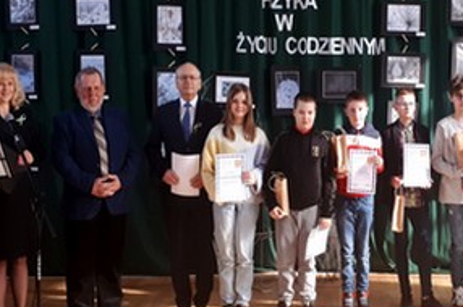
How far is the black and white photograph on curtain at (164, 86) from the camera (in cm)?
594.1
